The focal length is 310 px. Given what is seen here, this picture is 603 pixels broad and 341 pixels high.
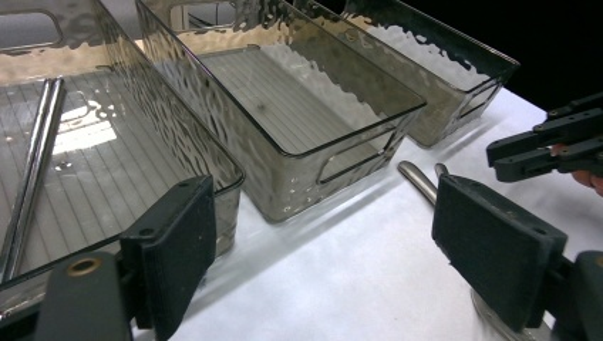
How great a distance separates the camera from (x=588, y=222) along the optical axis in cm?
31.8

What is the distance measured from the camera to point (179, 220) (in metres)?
0.07

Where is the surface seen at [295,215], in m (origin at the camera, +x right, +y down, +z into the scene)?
(-0.004, 0.036, 0.246)

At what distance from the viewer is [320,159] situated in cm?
20.2

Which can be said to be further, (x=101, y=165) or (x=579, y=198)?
(x=579, y=198)

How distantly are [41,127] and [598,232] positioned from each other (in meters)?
0.53

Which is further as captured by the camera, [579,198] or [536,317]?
[579,198]

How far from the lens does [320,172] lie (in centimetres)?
21.8

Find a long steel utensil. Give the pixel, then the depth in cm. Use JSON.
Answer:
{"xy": [33, 171], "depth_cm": 22.1}

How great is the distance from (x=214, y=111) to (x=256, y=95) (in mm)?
110

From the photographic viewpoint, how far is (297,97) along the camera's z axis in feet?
1.18

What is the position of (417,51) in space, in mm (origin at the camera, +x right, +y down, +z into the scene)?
(176, -177, 459)

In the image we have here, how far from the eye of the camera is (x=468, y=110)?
34.8cm

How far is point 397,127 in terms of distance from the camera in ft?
0.83

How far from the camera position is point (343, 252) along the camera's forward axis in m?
0.23

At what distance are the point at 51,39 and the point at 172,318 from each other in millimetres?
332

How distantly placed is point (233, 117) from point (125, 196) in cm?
9.9

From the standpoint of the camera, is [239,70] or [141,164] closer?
[141,164]
